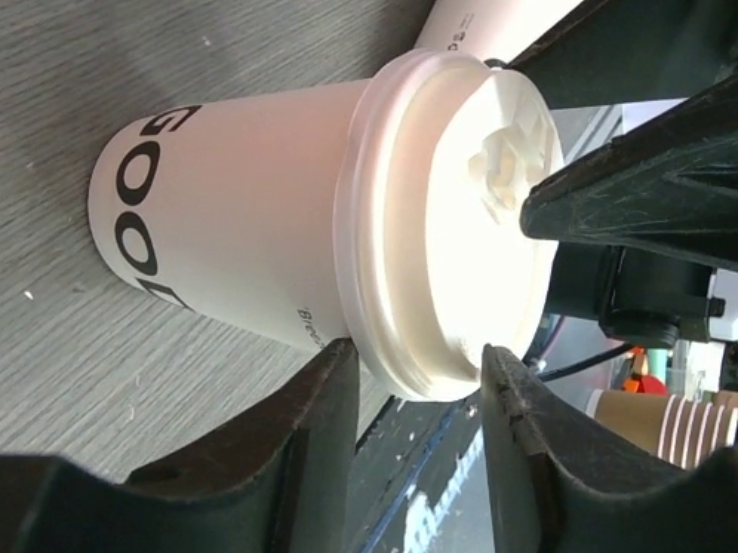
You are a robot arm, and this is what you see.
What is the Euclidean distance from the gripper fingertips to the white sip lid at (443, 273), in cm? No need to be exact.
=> 2
